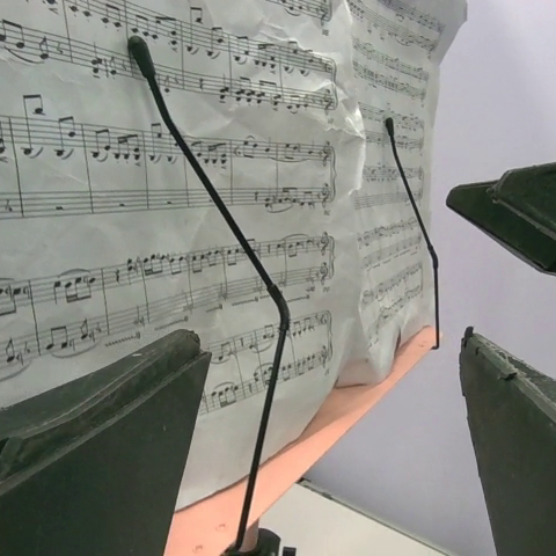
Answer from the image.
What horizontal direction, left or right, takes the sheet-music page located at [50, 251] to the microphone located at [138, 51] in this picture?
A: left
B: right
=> B
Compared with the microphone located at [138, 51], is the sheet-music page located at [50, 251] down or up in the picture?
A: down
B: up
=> A
